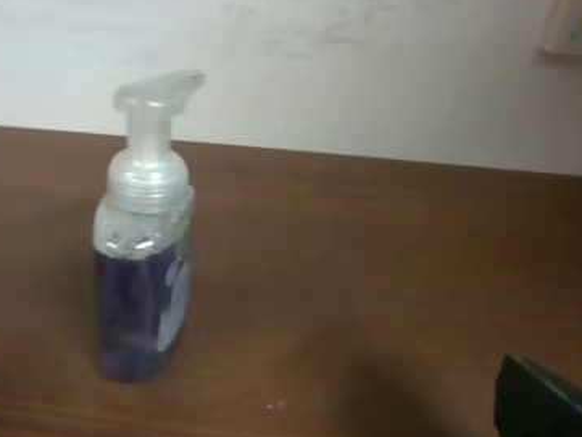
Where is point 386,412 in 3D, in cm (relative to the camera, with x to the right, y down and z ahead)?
(5.3, 11.2, 31.8)

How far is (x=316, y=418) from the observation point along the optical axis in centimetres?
30.5

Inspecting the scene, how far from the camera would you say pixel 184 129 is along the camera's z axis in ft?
1.971

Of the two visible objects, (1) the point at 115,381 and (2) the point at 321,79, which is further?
(2) the point at 321,79

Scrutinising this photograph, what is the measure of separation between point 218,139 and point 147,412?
0.385m

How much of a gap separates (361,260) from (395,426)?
0.162 meters

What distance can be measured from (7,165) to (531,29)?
1.845ft

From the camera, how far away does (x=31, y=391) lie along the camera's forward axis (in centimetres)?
28.0

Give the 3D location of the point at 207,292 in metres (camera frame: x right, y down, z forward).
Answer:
(-0.063, 0.054, 0.382)

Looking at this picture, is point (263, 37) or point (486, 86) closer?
point (263, 37)

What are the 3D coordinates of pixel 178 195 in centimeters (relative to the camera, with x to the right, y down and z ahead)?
(-5.9, -1.2, 26.5)

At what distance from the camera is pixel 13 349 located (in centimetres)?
30.2

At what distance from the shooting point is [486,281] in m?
0.456

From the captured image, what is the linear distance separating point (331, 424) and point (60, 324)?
0.180m

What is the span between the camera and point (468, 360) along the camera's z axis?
36.9 centimetres

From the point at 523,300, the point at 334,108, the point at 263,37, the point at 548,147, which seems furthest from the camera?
the point at 548,147

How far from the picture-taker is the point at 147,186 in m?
0.252

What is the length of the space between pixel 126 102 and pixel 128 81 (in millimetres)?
352

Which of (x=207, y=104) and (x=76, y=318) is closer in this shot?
(x=76, y=318)

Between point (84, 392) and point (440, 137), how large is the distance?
0.495 metres

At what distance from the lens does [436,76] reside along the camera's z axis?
60.0 centimetres

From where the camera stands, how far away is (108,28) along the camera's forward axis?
1.742 feet

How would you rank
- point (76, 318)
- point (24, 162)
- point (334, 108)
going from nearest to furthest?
1. point (76, 318)
2. point (24, 162)
3. point (334, 108)
